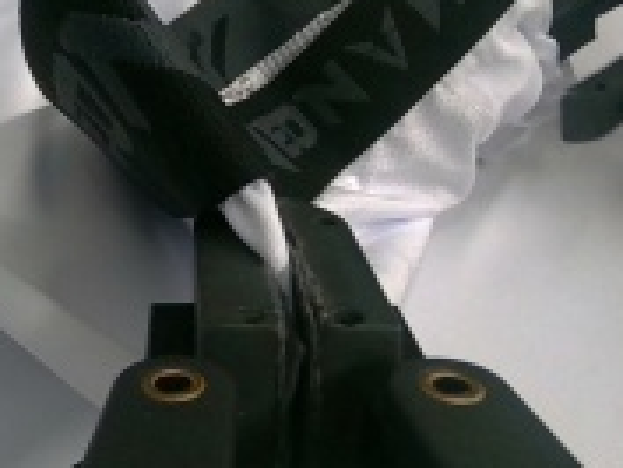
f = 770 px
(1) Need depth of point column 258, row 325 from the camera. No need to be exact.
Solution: 8 cm
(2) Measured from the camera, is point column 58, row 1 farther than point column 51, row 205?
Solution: no
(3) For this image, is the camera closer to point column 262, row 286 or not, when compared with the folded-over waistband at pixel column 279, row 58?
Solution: yes
